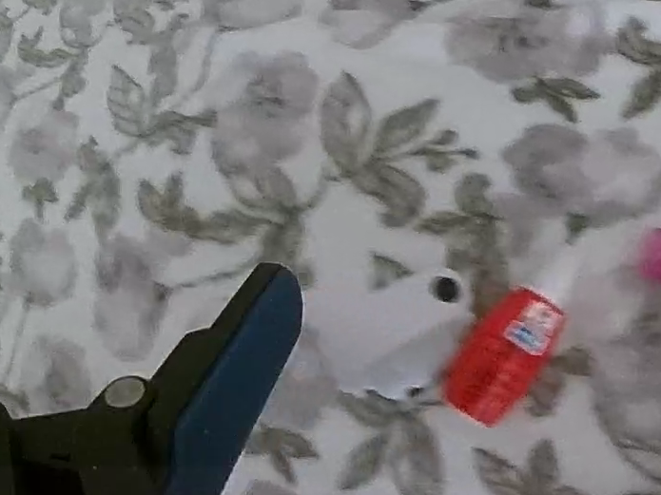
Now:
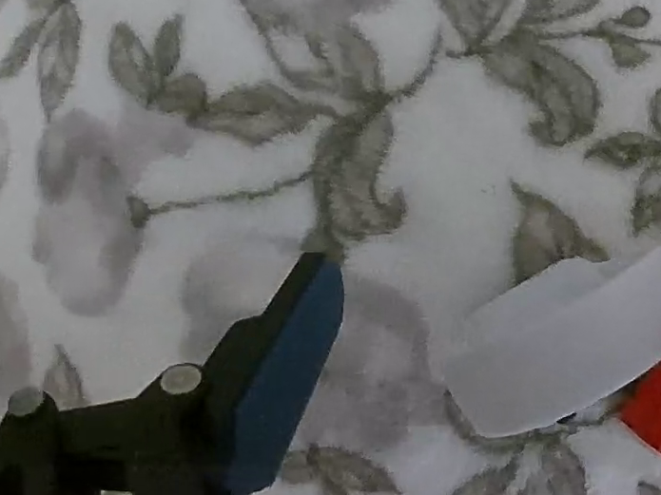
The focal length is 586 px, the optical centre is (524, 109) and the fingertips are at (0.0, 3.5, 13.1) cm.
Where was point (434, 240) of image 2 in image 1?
[329, 292]
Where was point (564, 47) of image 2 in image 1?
[399, 164]
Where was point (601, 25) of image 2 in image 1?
[422, 147]
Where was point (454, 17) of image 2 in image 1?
[334, 156]
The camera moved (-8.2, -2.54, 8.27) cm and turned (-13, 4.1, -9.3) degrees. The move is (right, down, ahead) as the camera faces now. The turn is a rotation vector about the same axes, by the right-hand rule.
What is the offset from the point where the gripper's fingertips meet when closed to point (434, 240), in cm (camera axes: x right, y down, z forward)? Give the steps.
Match in image 1: (329, 292)
Lens distortion: too large to triangulate
Depth ≈ 14.8 cm
Right of the camera = (x - centre x) * depth / focal length = (434 - 524) * 14.8 / 586 = -2.3 cm
Down from the camera = (y - centre y) * depth / focal length = (240 - 109) * 14.8 / 586 = 3.3 cm
From the fingertips = (right, down, depth) - fingertips = (-2.3, 3.3, 14.8) - (0.0, 3.5, 13.1) = (-2.3, -0.2, 1.7) cm
If I closed now, would that point be between the fingertips? no
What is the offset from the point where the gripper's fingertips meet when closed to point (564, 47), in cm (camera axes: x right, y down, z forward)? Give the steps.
Match in image 1: (399, 164)
Lens distortion: small
With the camera's turn undone = (399, 164) rotated by (13, -4.1, 9.3) degrees = (357, 6)
Disparity in x = 357 - 564 = -207 px
Pixels from centre = 357 - 524 = -167 px
Depth = (focal length * move right - pixels from centre * move ahead) / disparity = (586 * (-8.2) - (-167) * 8.27) / (-207) = (-4805.2 - (-1381.09)) / (-207) = -3424.11 / (-207) = 16.5 cm
Right of the camera = (x - centre x) * depth / focal length = (564 - 524) * 16.5 / 586 = 1.1 cm
Down from the camera = (y - centre y) * depth / focal length = (47 - 109) * 16.5 / 586 = -1.7 cm
From the fingertips = (right, down, depth) - fingertips = (1.1, -1.7, 16.5) - (0.0, 3.5, 13.1) = (1.1, -5.2, 3.4) cm
If I closed now, would that point be between the fingertips? no
